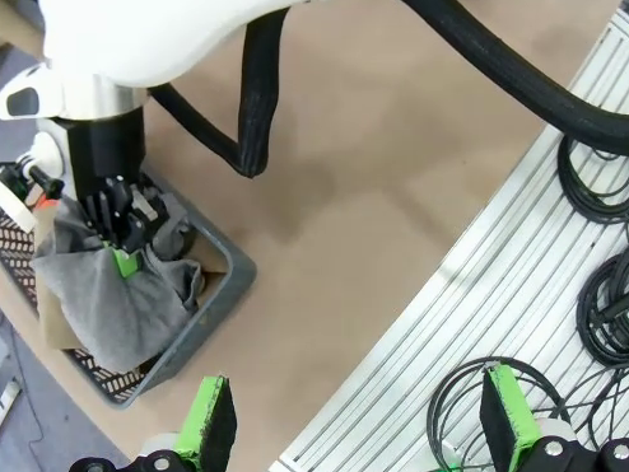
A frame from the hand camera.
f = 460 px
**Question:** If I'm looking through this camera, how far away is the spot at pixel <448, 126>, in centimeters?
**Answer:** ~54.8 centimeters

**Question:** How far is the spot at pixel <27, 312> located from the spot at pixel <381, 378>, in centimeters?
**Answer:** ~55.3 centimeters

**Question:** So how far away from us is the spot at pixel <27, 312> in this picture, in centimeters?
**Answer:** ~61.2 centimeters

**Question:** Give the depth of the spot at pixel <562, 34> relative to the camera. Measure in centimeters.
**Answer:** ~53.6 centimeters

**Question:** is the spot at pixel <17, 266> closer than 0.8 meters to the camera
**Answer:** Yes

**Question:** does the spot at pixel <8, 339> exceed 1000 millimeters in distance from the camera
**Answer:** Yes

